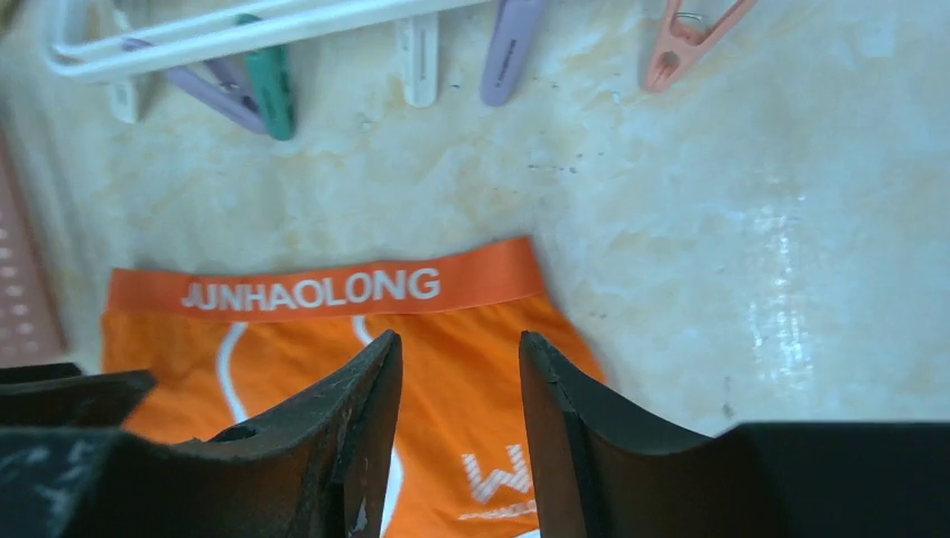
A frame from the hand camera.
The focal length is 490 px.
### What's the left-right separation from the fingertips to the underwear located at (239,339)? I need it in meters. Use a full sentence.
Laterally, the underwear located at (239,339) lies away from the gripper tips by 0.149 m to the left.

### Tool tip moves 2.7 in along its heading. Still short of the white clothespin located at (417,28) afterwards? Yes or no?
Yes

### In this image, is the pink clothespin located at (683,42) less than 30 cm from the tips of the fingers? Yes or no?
Yes

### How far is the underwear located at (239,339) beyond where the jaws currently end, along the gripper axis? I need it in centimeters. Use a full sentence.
Along the gripper's pointing direction, the underwear located at (239,339) lies ahead of the fingertips by 8.9 cm.

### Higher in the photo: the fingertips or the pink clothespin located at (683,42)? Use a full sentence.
In the photo, the pink clothespin located at (683,42) appears higher than the fingertips.

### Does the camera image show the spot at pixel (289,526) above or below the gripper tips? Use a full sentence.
In the camera image, the spot at pixel (289,526) is below the gripper tips.

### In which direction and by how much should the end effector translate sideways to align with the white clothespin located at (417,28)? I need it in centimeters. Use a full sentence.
The TCP must translate sideways to align with the white clothespin located at (417,28), by 2.4 cm to the left.

